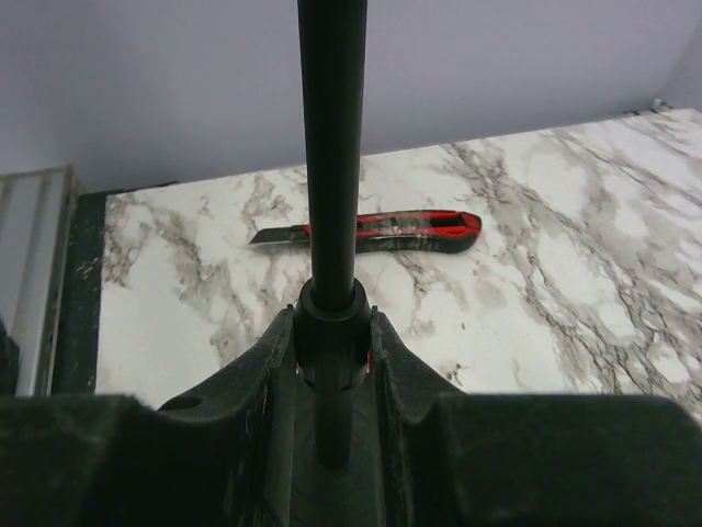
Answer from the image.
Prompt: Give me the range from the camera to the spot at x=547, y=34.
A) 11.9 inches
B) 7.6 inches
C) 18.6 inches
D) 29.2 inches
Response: C

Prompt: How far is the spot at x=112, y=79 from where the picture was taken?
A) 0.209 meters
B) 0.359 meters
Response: B

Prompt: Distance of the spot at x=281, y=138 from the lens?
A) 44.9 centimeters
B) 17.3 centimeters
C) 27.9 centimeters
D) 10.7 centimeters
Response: A

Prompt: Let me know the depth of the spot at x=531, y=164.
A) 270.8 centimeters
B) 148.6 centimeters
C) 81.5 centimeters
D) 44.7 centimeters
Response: D

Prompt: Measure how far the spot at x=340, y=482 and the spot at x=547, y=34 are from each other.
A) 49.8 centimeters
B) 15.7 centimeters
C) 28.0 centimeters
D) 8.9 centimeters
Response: A

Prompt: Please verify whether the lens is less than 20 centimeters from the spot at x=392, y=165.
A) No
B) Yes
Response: A

